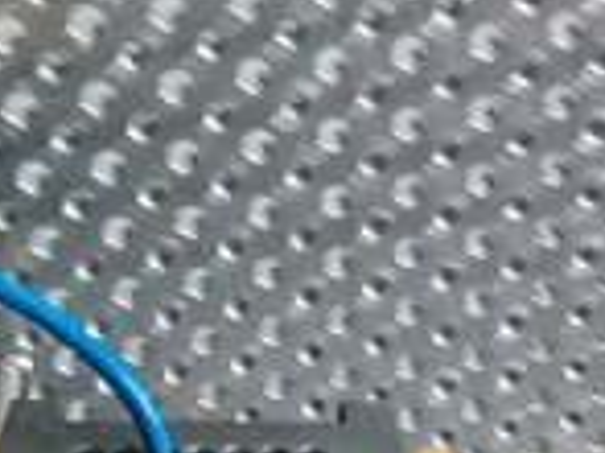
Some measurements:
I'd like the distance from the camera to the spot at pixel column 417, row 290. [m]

The depth is 0.360m.

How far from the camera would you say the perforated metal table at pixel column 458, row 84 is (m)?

Somewhere near 0.331m.

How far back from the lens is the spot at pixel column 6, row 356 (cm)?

Looks like 34.7cm.

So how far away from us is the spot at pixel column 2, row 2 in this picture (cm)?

Maybe 29.8cm.

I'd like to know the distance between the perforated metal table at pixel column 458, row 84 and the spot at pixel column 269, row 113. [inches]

I get 2.0in.

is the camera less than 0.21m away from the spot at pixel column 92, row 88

Nope.

